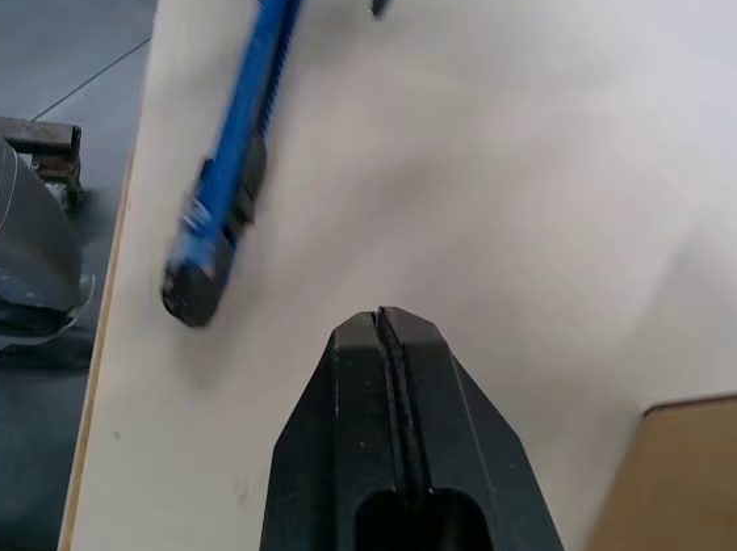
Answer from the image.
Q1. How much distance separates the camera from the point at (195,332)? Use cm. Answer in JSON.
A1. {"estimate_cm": 11.5}

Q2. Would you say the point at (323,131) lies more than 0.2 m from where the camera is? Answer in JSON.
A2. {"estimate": false}

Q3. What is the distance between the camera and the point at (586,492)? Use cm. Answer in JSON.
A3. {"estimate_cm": 12.4}

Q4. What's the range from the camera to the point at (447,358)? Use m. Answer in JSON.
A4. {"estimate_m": 0.074}

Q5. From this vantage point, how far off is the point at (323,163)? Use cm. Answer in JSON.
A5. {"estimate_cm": 13.6}

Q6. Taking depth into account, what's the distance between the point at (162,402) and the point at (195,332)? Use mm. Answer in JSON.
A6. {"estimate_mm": 16}

